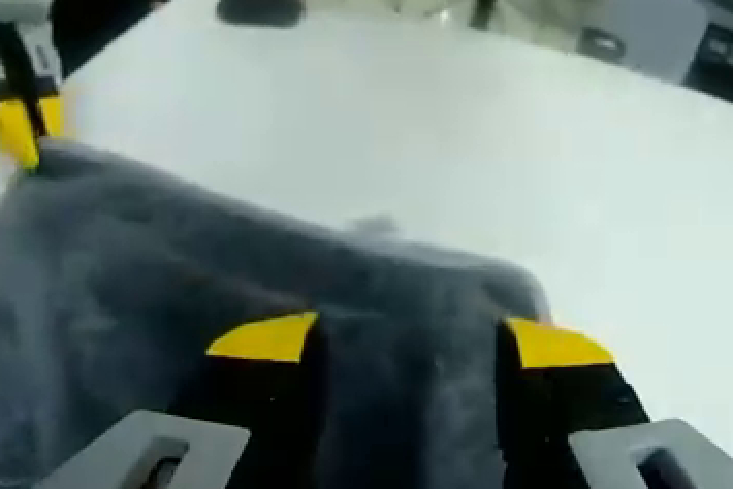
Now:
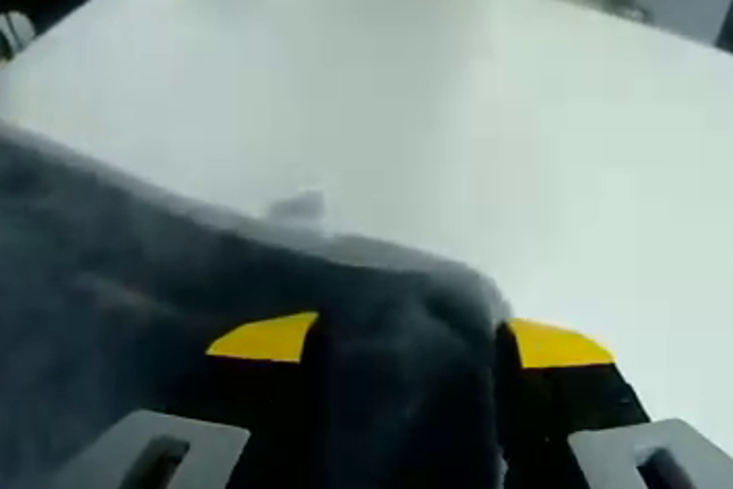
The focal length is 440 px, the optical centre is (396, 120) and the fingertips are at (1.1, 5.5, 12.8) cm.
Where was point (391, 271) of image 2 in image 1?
[457, 268]
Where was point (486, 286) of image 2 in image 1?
[531, 281]
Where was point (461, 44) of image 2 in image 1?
[474, 89]
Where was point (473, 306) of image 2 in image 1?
[520, 292]
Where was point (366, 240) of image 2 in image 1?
[430, 247]
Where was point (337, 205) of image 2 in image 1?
[401, 221]
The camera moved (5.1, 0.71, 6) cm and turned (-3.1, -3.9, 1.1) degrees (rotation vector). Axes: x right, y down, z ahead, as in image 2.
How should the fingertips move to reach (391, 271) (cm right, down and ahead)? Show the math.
In image 1: (457, 268)
Lens distortion: small
Without the rotation = (457, 268) rotated by (3.1, 3.9, -1.1) degrees = (489, 242)
Shift in x = 489 - 391 = 98 px
Pixels from centre = 489 - 396 = 93 px
Depth = (focal length * move right - pixels from centre * move ahead) / shift = (440 * 5.1 - 93 * 6) / 98 = (2244 - 558) / 98 = 1686 / 98 = 17.2 cm
Right of the camera: about -0.2 cm
Down from the camera: about 6.1 cm
From the fingertips = (right, down, depth) - fingertips = (-0.2, 6.1, 17.2) - (1.1, 5.5, 12.8) = (-1.3, 0.6, 4.4) cm
Between the fingers? no
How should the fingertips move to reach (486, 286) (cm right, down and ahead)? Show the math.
In image 1: (531, 281)
Lens distortion: too large to triangulate
Estimated depth: about 16.2 cm
Right of the camera: about 3.5 cm
Down from the camera: about 6.6 cm
From the fingertips = (right, down, depth) - fingertips = (3.5, 6.6, 16.2) - (1.1, 5.5, 12.8) = (2.4, 1.1, 3.4) cm
Between the fingers? no
